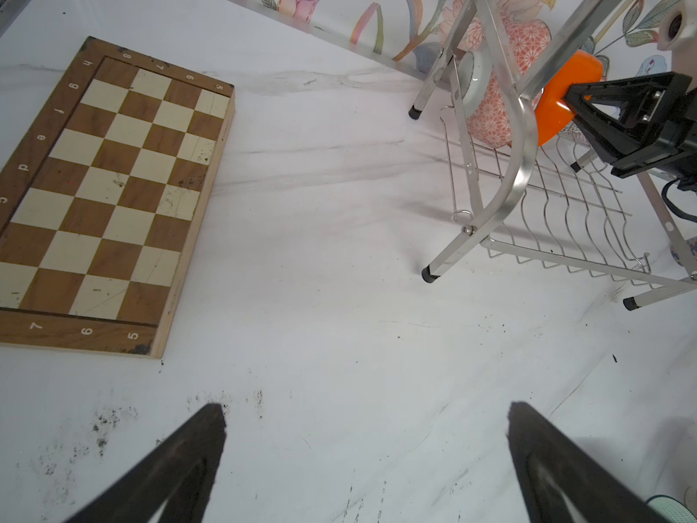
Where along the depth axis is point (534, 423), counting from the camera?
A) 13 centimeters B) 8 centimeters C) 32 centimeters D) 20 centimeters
B)
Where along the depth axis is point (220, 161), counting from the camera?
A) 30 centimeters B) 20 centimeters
A)
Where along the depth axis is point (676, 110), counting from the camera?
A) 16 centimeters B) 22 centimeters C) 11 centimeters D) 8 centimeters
B)
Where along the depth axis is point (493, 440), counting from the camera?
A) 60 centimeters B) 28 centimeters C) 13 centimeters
B)
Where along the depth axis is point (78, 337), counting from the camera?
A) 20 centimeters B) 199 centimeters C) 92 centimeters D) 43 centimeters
A)
